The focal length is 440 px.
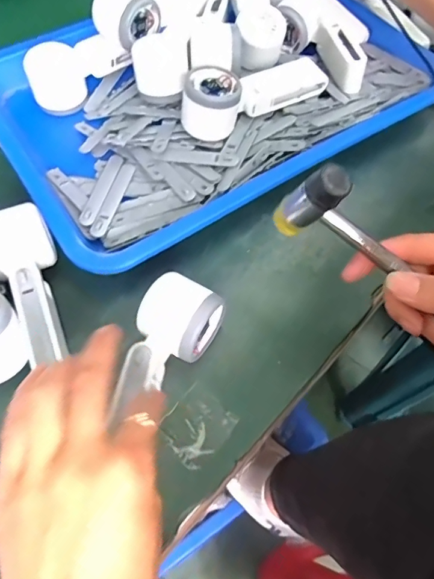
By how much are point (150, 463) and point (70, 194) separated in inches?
11.90

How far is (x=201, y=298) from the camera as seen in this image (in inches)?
14.06

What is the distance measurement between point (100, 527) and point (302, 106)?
44.4 centimetres

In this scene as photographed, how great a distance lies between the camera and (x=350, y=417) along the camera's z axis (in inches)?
43.97

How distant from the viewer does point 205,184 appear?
1.426 feet

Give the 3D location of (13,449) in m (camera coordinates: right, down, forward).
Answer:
(-0.104, 0.081, 0.227)

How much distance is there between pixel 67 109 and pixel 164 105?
0.382 ft

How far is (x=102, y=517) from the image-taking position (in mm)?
202

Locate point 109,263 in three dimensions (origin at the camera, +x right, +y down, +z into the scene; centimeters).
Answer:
(-9.3, -2.3, 38.2)

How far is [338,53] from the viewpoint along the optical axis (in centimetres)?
49.3

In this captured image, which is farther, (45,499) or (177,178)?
(177,178)

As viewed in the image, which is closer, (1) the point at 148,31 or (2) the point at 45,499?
(2) the point at 45,499

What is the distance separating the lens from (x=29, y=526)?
20.7 cm

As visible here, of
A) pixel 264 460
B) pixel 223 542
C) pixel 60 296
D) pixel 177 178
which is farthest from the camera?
pixel 223 542

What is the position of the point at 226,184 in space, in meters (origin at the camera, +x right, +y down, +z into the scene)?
(0.010, -0.103, 0.433)

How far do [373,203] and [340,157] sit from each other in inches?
2.42

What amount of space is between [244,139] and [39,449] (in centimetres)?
35.8

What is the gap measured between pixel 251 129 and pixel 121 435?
1.164 feet

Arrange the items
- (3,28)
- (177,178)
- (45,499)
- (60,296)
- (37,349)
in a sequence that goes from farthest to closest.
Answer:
(3,28)
(177,178)
(60,296)
(37,349)
(45,499)

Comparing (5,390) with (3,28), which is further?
(3,28)

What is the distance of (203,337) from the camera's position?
0.363 meters

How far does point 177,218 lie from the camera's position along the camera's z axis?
0.424m

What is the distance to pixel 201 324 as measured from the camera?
1.144 feet
